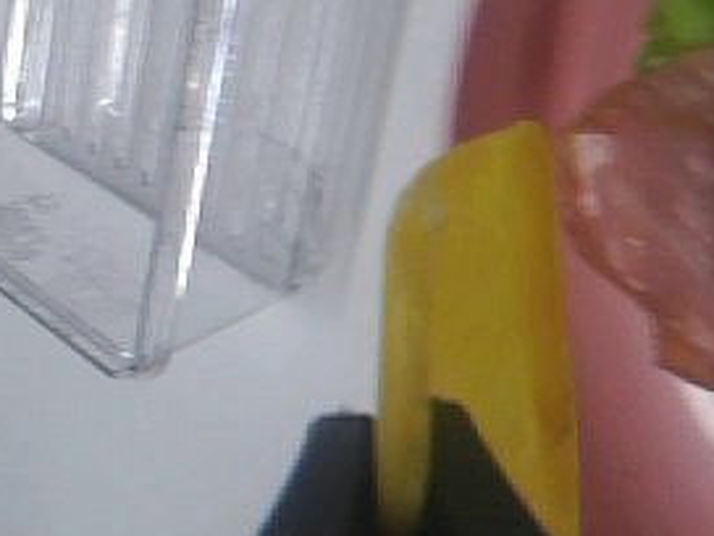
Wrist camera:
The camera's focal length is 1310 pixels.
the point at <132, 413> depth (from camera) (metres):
0.359
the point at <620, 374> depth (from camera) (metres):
0.246
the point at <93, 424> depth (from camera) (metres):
0.372
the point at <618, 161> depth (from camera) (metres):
0.209
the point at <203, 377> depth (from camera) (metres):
0.338
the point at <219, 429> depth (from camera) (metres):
0.337
